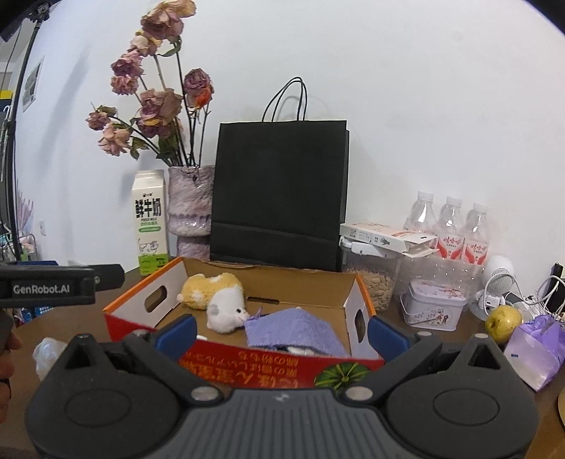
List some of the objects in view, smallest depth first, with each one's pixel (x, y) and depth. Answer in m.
- dried rose: [129, 64], 0.315 m
- purple cloth: [294, 326], 0.321 m
- dried rose: [198, 88], 0.361 m
- dried rose: [165, 105], 0.376 m
- plush hamster toy: [221, 295], 0.380 m
- dried rose: [126, 85], 0.403 m
- dried rose: [114, 141], 0.406 m
- plastic water bottle: [476, 232], 0.407 m
- clear plastic food container: [378, 267], 0.435 m
- plastic water bottle: [449, 226], 0.436 m
- black paper bag: [280, 192], 0.445 m
- dried rose: [96, 120], 0.450 m
- plastic water bottle: [421, 218], 0.450 m
- red cardboard box: [342, 300], 0.450 m
- milk carton: [148, 190], 0.488 m

